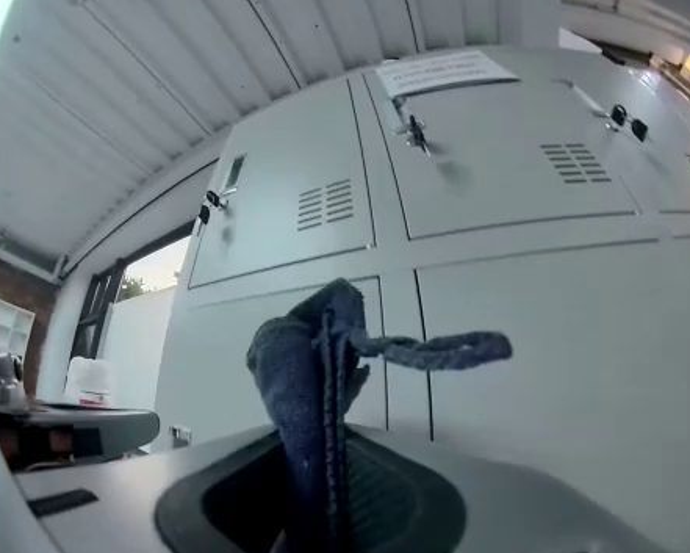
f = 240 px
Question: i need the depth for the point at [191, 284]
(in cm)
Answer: 29.1 cm.

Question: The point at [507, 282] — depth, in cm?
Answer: 17.6 cm.

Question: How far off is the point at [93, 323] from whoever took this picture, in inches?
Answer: 73.7 in.

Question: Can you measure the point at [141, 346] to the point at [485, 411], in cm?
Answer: 226.5 cm.

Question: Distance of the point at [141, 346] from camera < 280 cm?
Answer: Yep.

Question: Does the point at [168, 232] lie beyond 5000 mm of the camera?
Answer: Nope.

